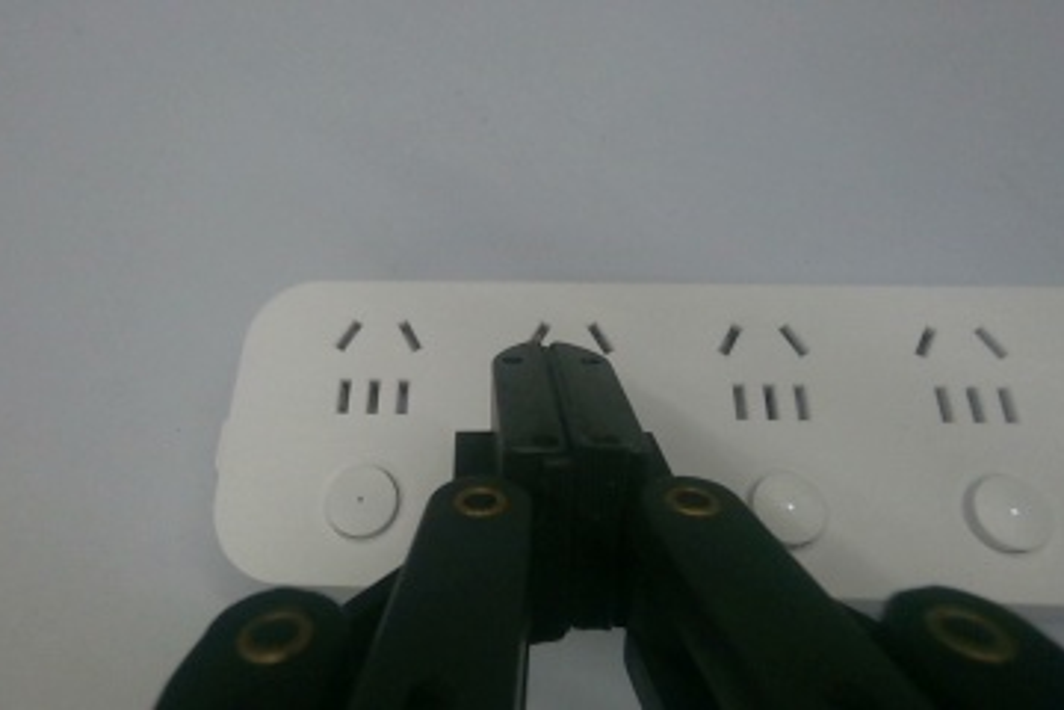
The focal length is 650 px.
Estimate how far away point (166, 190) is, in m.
0.200
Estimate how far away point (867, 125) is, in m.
0.200
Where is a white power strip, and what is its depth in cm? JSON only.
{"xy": [888, 409], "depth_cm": 13.3}
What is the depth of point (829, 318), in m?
0.141
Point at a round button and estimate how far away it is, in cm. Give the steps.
Location: (359, 507)
Endpoints: (326, 501), (397, 501)
Span in the image = 397 − 326 = 71 px
Real span ≈ 1.4 cm
Depth = focal length × real span ÷ span in the image = 650 × 1.4 ÷ 71 = 12.8 cm
